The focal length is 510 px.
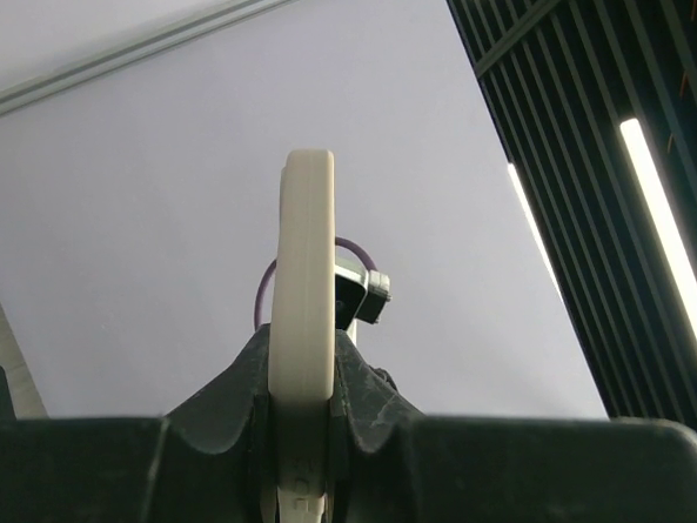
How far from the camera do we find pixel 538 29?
2.60 meters

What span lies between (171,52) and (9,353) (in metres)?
0.58

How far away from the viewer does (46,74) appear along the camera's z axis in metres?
0.82

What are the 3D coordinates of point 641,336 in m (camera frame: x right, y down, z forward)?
(1.549, 0.401, 2.808)

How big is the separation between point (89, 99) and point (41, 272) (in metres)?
0.31

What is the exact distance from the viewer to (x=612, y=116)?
237.9 centimetres

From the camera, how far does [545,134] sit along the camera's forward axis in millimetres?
2901

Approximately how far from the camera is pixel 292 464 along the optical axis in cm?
10.3

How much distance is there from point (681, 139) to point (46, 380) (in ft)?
7.45

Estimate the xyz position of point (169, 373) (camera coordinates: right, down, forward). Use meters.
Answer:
(-0.320, 0.200, 0.881)

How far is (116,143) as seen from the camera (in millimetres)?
862

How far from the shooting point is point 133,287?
0.87 meters

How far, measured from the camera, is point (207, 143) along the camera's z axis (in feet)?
2.89

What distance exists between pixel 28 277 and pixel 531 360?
0.92 metres

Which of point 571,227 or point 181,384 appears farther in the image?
point 571,227

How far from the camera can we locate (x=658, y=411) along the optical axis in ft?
9.59

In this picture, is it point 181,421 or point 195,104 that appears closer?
point 181,421

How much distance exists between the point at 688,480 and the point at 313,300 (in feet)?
0.26

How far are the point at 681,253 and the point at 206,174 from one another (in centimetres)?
222.4

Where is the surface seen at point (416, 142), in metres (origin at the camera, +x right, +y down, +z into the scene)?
(0.120, -0.213, 0.926)

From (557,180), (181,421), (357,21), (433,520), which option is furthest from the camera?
(557,180)

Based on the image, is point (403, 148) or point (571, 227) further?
point (571, 227)

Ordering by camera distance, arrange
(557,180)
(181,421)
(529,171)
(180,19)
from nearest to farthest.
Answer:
(181,421) < (180,19) < (557,180) < (529,171)
